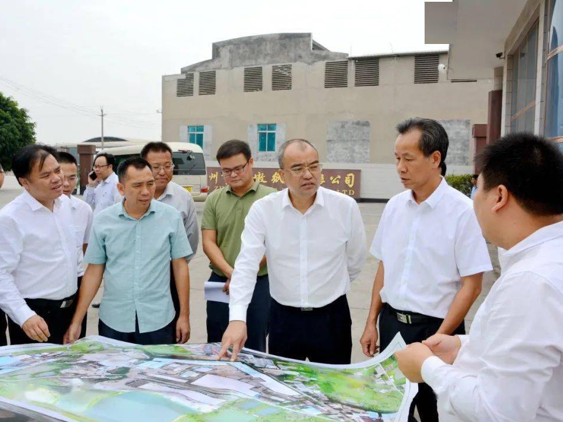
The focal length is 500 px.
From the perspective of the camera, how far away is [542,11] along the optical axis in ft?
15.0

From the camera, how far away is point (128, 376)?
1469mm

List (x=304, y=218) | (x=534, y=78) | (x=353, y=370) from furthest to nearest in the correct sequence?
(x=534, y=78) → (x=304, y=218) → (x=353, y=370)

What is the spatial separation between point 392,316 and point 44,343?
4.94ft

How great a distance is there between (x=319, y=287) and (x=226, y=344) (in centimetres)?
58

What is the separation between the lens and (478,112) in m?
17.5

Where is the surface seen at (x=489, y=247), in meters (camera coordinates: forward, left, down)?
(8.24, -3.48, 0.61)

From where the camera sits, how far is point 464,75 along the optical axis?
958 centimetres

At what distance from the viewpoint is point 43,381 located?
1380 mm

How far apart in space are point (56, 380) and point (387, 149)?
18642 millimetres

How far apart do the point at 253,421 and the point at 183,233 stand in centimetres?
137

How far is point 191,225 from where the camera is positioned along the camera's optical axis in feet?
10.8

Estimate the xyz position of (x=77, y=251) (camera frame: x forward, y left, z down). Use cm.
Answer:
(252, 103, 21)

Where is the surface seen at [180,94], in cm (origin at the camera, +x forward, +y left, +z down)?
(2232, 455, -524)

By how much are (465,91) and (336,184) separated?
19.1ft

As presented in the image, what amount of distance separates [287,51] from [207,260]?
591 inches

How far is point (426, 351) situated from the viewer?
1181 millimetres

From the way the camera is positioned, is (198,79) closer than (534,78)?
No

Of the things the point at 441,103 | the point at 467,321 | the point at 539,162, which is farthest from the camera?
the point at 441,103

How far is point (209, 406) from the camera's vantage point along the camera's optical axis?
4.22 feet

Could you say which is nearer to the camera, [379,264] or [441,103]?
[379,264]

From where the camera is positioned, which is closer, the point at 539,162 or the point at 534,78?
the point at 539,162

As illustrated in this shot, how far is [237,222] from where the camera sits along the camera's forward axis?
2.86m
